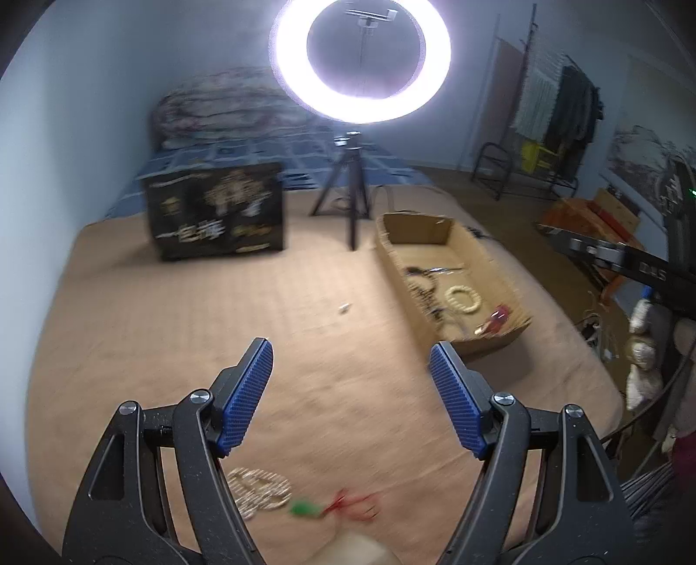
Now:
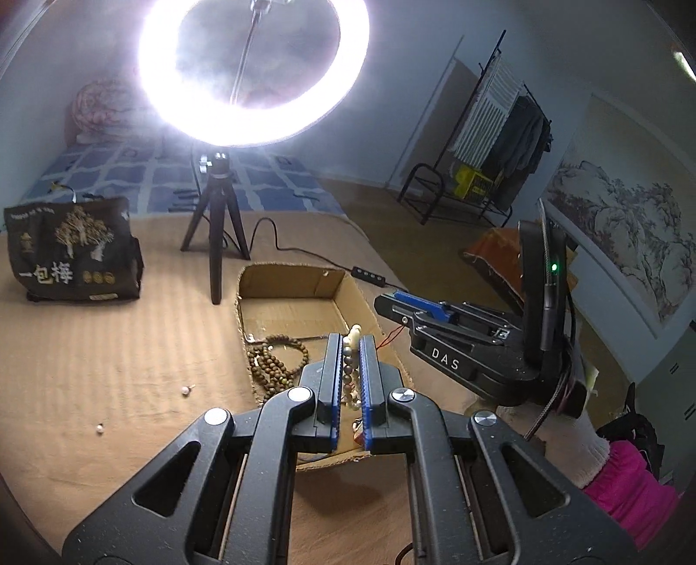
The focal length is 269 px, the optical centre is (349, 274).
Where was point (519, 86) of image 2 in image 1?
[561, 57]
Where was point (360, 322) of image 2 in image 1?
[471, 257]
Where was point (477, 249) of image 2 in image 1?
[549, 220]
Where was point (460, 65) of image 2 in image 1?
[504, 44]
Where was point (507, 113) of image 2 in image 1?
[557, 85]
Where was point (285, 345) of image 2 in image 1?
[417, 274]
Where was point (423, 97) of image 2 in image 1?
[477, 79]
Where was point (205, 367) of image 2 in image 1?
[357, 291]
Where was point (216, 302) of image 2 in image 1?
[354, 249]
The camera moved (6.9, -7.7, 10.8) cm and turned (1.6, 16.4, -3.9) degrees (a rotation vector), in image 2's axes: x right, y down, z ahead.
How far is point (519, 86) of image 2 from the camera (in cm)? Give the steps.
Same point in image 1: (561, 57)
Lens distortion: too large to triangulate
Depth: about 141.3 cm
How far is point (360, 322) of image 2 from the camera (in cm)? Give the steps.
Same point in image 1: (471, 257)
Lens distortion: too large to triangulate
Depth: about 37.9 cm
